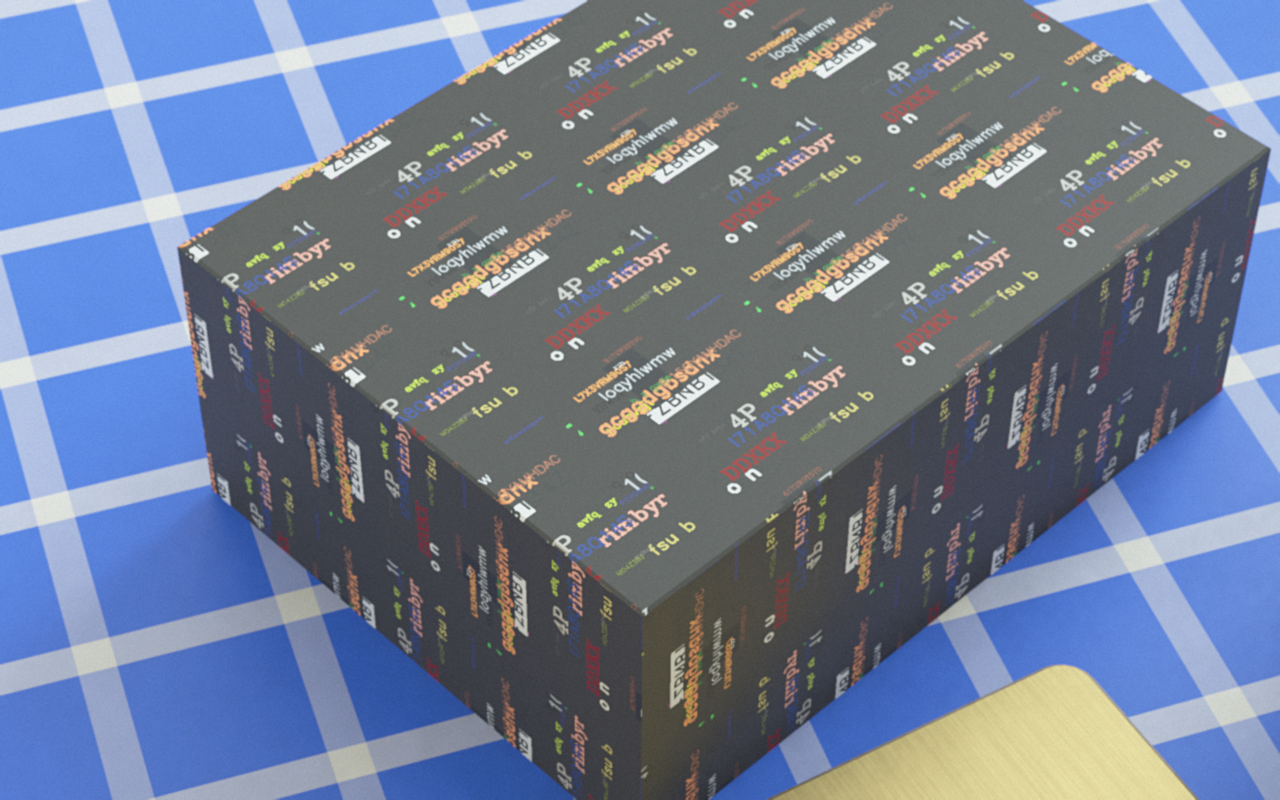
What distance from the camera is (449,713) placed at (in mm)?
777

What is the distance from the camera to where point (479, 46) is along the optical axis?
96.2 centimetres

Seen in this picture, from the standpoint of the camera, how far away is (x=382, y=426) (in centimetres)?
73.0

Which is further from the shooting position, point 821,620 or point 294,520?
point 294,520

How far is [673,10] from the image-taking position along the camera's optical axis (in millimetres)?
829

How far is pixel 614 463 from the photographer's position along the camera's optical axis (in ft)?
2.338

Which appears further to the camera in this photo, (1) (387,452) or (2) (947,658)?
(2) (947,658)

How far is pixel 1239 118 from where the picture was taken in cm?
93.9

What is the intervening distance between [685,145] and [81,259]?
205 millimetres

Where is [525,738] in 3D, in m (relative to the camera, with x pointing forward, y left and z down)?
(0.761, 0.029, 0.084)

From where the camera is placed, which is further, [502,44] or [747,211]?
[502,44]

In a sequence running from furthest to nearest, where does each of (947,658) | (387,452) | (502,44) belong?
(502,44)
(947,658)
(387,452)

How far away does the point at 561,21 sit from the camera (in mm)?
825

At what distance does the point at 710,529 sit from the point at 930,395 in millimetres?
68

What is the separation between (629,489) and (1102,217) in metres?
0.152

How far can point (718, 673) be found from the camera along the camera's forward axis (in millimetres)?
724

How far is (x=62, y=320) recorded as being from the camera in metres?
0.876

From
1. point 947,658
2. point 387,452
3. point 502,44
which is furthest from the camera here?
point 502,44

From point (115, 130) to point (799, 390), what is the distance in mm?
296

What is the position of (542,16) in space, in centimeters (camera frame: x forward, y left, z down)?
(97.2, 3.1, -12.2)

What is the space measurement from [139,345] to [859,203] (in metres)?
0.222

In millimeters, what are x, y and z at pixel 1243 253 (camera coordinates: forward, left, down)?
(815, -161, -39)

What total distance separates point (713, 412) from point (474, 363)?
60 mm
